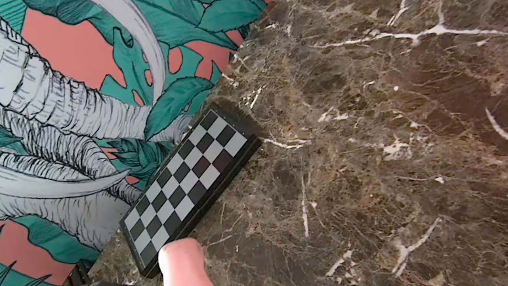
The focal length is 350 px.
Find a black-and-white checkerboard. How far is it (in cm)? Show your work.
Position in the image: (219, 142)
Edge pixels: (131, 251), (238, 118)
Size in pixels = sqrt((238 - 131)^2 + (251 - 118)^2) = 171 px
Real size: about 27.9 cm
Distance from the camera = focal length * real size / size in pixels = 350 * 27.9 / 171 = 57.1 cm
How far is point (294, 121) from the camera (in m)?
0.54
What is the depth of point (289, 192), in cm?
49.2
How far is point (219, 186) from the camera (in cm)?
56.0
